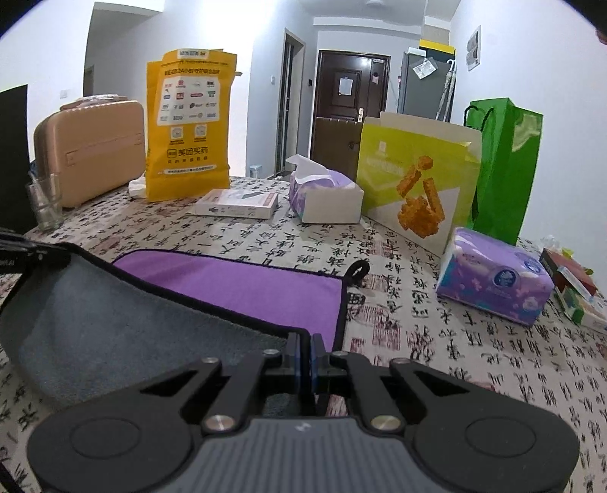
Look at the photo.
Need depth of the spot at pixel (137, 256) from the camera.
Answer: roughly 321 mm
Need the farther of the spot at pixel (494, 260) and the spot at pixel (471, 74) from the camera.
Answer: the spot at pixel (471, 74)
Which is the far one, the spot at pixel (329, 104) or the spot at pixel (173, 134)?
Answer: the spot at pixel (329, 104)
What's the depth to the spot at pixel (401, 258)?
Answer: roughly 379 mm
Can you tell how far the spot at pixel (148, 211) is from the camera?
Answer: roughly 473 mm
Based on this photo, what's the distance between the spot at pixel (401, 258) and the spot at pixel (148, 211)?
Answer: roughly 456 mm
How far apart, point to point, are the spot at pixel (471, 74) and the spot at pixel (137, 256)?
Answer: roughly 2521 mm
